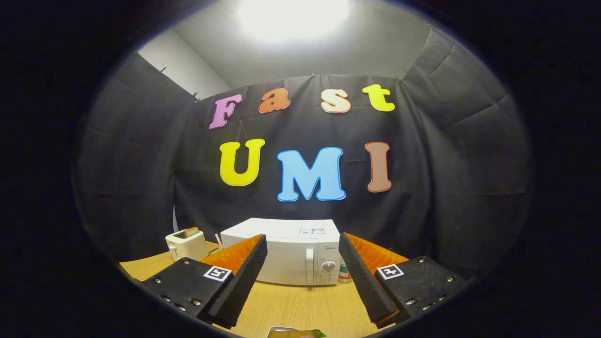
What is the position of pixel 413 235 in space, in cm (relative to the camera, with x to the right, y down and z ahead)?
(61.7, 39.1, 64.3)

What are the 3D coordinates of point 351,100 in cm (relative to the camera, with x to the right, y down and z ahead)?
(29.8, -55.0, 84.4)

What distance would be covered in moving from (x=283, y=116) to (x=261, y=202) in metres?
0.604

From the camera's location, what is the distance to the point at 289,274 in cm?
40.3

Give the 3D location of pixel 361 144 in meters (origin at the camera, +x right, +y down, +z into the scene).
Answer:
(0.306, -0.189, 0.780)

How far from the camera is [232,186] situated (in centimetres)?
83.7

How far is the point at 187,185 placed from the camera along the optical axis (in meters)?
0.856

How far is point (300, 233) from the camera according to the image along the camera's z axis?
47.8 centimetres

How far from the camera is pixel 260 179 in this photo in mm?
826

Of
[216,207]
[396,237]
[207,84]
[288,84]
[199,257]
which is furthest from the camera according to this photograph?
[207,84]

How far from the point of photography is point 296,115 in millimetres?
871

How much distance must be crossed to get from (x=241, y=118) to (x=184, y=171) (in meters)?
0.610

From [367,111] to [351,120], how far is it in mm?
136

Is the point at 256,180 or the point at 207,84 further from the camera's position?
the point at 207,84

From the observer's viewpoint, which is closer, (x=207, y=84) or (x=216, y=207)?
(x=216, y=207)

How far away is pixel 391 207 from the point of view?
70.8 cm

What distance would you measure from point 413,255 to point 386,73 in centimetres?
271.1

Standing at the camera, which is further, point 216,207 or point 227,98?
point 227,98

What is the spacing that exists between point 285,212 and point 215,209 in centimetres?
45.2

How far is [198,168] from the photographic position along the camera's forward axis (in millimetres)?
875

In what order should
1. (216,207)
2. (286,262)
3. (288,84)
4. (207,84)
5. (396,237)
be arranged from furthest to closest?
(207,84), (288,84), (216,207), (396,237), (286,262)

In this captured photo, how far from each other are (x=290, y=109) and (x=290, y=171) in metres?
0.464

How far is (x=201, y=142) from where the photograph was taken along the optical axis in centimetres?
92.3
